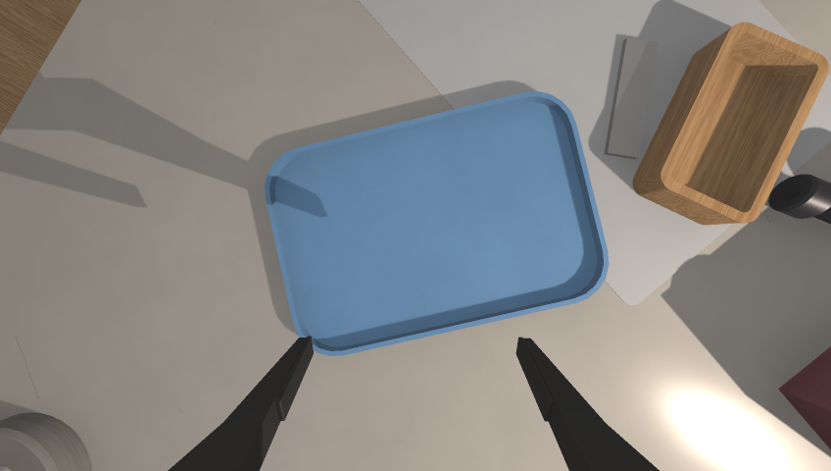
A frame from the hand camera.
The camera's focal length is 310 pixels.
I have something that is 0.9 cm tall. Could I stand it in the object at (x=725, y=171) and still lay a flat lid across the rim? yes
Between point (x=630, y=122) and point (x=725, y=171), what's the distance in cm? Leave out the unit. 6.8
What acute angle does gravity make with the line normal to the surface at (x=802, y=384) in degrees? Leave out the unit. 90
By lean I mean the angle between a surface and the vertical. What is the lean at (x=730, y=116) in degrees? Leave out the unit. 90
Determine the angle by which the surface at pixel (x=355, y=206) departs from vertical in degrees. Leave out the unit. 90
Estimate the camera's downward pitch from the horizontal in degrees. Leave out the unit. 88
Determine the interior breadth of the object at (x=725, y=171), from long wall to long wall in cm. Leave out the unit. 5.0
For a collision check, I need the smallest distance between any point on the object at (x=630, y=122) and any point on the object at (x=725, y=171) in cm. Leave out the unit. 0.5
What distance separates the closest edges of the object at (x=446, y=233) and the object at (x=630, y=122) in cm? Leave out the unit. 1.9
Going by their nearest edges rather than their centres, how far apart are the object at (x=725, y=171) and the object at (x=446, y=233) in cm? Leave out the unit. 3.2
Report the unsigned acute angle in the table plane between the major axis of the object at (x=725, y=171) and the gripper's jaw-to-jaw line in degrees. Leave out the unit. 64
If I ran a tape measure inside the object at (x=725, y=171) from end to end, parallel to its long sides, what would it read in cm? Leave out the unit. 9.8
